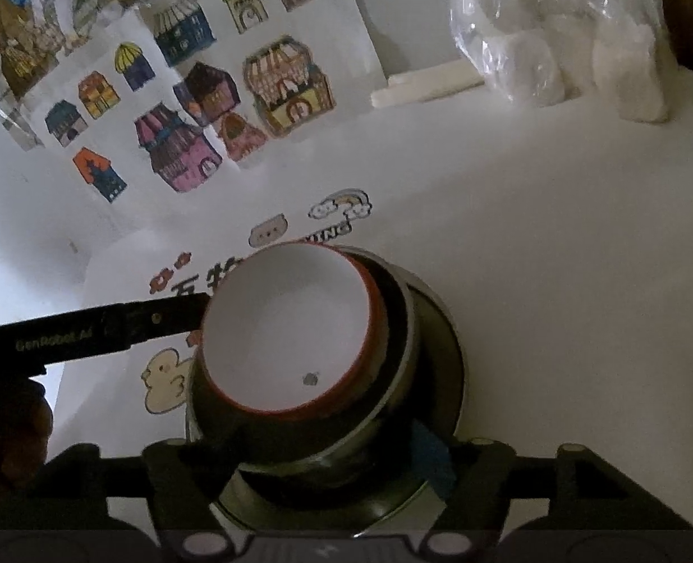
Prompt: How far does the dark bowl located at (396, 326) lie from the point of view of this shot, in mm?
Response: 179 mm.

Prompt: Depth of the surface at (478, 102) from the viewer, in mm?
Response: 368 mm.

Prompt: The surface at (636, 156) and the dark plate located at (449, 365): which one is nearer to the camera?
Response: The dark plate located at (449, 365).

Prompt: Can you tell how far the surface at (465, 54) is from the camera, in mm?
Response: 336 mm.

